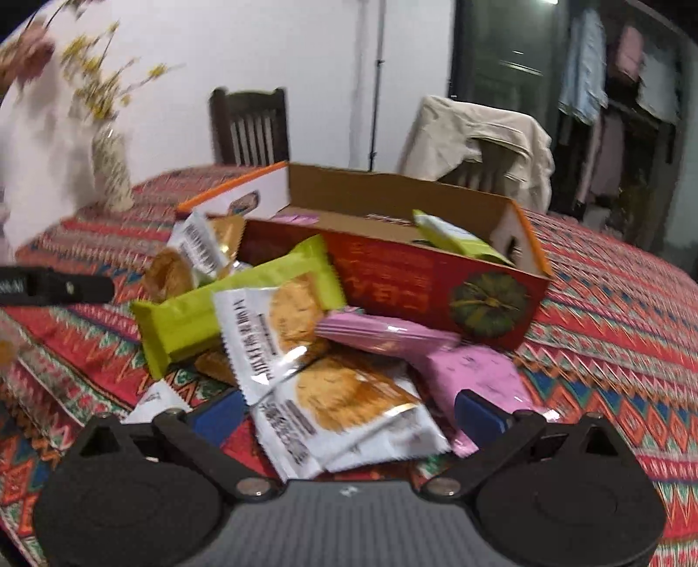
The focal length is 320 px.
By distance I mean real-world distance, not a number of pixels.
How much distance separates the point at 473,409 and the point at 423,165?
1135mm

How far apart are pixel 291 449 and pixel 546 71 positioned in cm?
224.2

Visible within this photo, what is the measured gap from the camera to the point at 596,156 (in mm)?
2107

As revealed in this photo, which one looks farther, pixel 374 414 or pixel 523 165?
pixel 523 165

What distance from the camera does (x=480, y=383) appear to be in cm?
18.3

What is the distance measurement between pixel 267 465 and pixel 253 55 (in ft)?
3.96

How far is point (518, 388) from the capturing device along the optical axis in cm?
18.3

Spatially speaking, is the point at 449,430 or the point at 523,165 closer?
the point at 449,430

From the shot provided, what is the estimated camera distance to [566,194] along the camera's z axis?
2.55m

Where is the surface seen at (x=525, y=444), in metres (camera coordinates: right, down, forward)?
(0.044, 0.032, 0.068)

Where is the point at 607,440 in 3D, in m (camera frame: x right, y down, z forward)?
(0.069, 0.033, 0.061)

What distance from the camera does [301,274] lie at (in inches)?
8.76

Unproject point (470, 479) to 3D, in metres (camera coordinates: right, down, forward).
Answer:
(0.025, 0.034, 0.057)

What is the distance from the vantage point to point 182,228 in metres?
0.23

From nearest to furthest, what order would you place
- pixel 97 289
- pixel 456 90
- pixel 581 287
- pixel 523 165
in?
pixel 97 289, pixel 581 287, pixel 523 165, pixel 456 90

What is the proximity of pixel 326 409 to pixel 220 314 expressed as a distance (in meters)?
0.08

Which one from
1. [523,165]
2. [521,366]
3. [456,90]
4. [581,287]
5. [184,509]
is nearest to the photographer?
[184,509]

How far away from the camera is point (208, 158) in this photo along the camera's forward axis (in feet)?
2.75

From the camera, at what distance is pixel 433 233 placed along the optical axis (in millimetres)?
301

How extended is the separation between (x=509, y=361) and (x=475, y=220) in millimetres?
260

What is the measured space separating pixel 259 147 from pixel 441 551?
1209 mm

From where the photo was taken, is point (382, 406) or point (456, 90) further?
point (456, 90)

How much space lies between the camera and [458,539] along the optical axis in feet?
0.13
